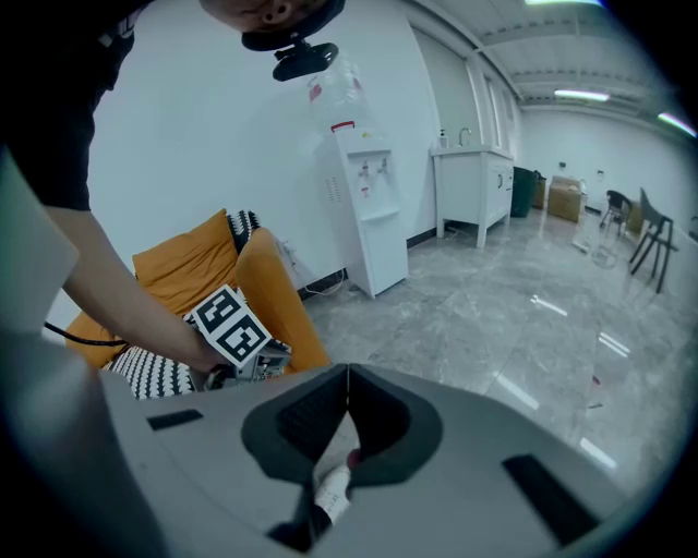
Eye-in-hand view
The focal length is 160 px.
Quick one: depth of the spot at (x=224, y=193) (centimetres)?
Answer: 63.9 centimetres from the camera.
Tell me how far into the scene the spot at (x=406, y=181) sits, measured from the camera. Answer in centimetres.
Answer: The camera is 114.5 centimetres from the spot at (x=406, y=181).
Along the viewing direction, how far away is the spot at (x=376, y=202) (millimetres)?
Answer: It's about 728 millimetres away.
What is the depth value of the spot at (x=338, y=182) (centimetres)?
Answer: It's 67.8 centimetres away.
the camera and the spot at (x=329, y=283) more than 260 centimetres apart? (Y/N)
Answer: N
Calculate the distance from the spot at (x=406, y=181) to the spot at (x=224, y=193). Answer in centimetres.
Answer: About 122.6 centimetres, straight-line.
